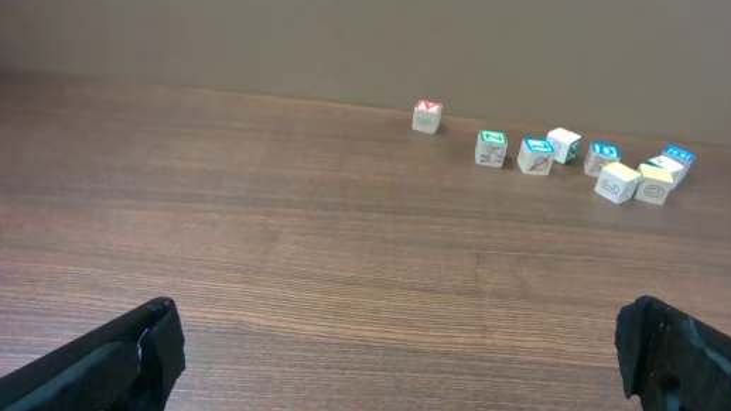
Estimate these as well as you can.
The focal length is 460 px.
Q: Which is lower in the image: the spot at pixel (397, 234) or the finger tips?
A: the finger tips
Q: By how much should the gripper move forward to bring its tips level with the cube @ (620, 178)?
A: 0.347 metres
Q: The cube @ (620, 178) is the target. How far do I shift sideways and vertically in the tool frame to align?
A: 0.218 metres right, 0.154 metres down
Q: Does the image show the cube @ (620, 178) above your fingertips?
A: yes
